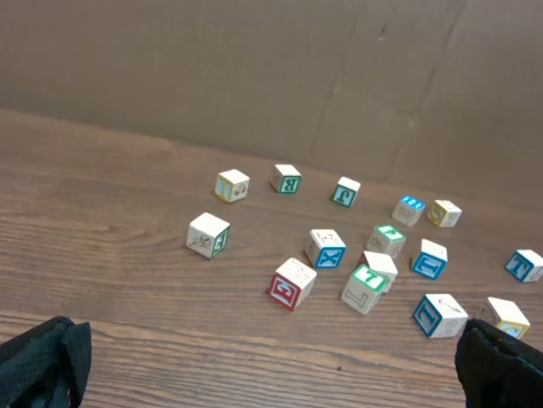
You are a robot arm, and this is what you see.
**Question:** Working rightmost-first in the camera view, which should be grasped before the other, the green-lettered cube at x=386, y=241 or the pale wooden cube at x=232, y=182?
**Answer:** the green-lettered cube

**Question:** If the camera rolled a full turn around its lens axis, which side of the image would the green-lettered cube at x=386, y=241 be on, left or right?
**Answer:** right

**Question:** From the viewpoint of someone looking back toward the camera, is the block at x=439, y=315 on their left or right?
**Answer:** left

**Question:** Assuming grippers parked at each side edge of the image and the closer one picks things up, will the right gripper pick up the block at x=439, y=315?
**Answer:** yes

